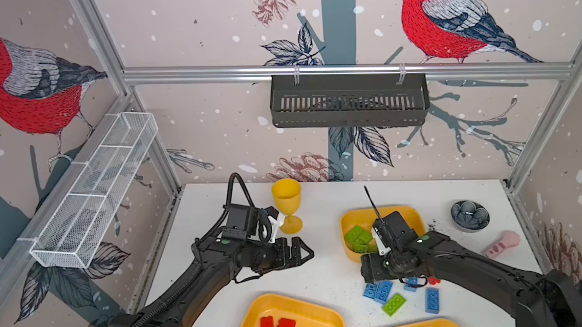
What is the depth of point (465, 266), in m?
0.583
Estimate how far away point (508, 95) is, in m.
1.050
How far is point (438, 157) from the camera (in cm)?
122.8
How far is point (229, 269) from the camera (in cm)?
61.7
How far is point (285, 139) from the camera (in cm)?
116.9
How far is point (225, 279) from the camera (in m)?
0.613
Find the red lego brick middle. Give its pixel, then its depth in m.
(286, 325), 0.902 m
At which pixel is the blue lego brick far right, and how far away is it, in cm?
(432, 294), 94.6 cm
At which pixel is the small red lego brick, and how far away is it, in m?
(266, 323), 0.910 m
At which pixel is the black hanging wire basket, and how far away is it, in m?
(295, 102), 0.972 m
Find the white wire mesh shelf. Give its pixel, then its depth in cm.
(122, 149), 90.9 cm
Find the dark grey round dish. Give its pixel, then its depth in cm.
(467, 214), 113.1 cm
